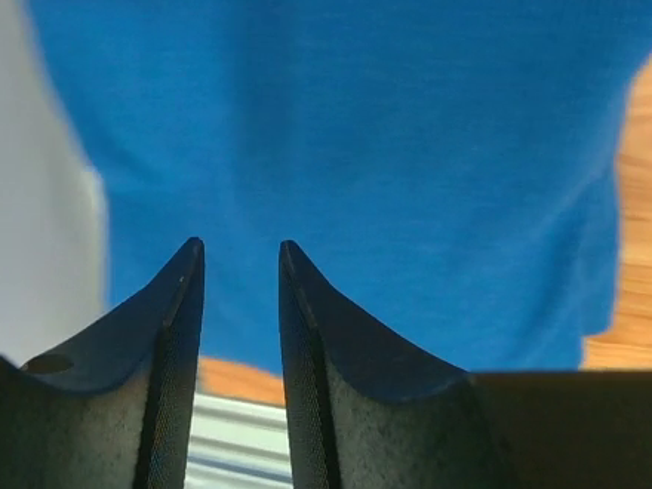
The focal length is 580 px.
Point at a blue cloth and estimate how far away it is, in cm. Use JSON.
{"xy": [334, 57], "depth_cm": 15.4}
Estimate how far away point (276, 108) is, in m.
0.168
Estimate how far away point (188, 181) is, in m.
0.194
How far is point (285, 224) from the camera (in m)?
0.189
